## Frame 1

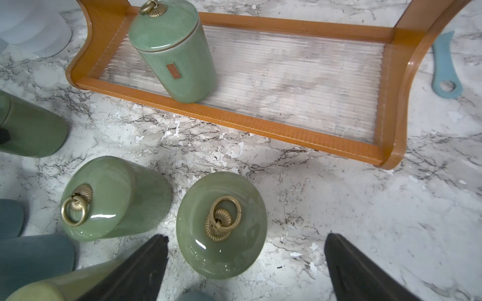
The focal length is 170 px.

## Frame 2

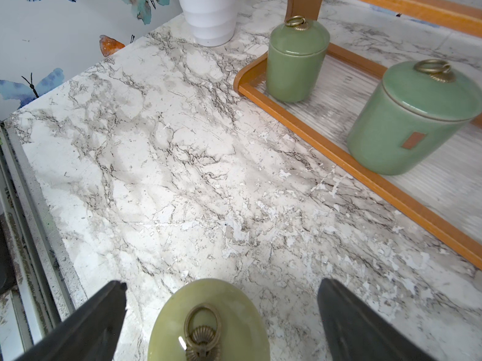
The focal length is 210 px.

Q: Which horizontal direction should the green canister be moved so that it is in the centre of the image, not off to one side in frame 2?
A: Left
